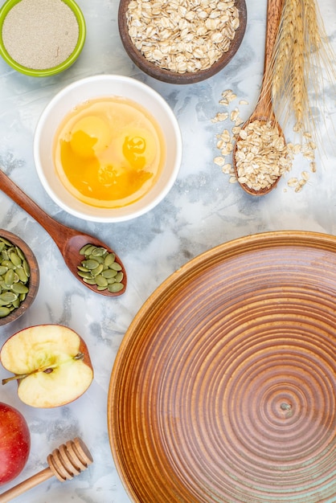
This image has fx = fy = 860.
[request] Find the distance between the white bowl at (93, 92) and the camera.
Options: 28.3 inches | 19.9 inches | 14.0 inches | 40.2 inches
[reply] 28.3 inches
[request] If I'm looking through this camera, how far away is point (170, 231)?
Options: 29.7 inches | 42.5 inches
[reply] 29.7 inches
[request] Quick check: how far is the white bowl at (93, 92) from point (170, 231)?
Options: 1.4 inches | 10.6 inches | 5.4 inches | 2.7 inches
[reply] 5.4 inches
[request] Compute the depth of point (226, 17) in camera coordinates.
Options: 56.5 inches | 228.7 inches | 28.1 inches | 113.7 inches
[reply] 28.1 inches
